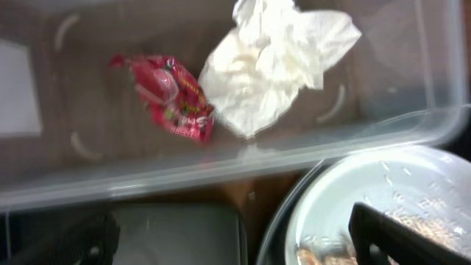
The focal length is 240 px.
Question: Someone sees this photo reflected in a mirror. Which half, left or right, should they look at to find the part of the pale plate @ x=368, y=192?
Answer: Left.

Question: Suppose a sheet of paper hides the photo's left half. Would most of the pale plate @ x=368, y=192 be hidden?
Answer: No.

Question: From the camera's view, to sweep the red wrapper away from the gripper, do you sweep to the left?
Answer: Yes.

